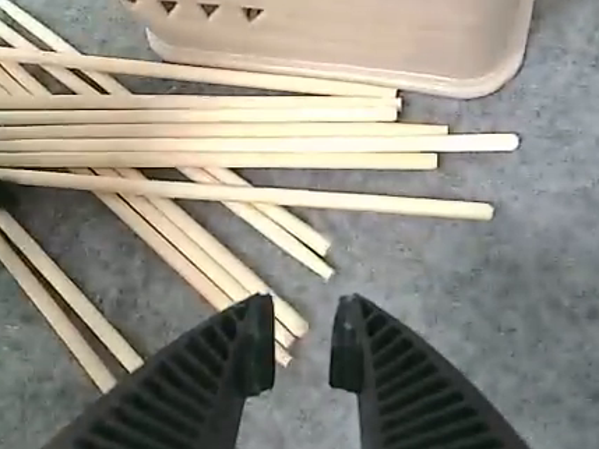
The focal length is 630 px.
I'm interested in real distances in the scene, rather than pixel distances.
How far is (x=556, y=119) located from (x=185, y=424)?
16.7 centimetres

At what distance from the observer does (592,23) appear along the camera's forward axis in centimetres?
21.7

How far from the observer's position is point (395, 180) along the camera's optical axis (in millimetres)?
217

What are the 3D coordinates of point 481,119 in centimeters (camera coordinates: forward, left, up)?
(21.6, -6.3, 3.7)

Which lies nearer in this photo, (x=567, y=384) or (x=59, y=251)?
(x=567, y=384)

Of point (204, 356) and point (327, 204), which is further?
point (327, 204)

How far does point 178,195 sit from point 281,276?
1.95 inches

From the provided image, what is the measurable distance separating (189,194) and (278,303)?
5.3 cm

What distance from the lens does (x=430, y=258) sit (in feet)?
0.671

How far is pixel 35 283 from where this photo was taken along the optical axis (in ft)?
0.782

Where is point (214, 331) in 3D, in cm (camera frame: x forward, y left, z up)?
(11.9, 1.6, -2.0)

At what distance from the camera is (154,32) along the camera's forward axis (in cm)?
24.1

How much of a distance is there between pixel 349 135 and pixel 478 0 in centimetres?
6.5

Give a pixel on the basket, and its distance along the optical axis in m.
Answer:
(420, 32), 0.191 m

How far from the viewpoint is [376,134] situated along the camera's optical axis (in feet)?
0.711

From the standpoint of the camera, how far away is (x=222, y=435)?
0.334 feet

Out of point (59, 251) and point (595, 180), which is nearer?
point (595, 180)

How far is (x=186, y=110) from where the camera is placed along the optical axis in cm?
23.8
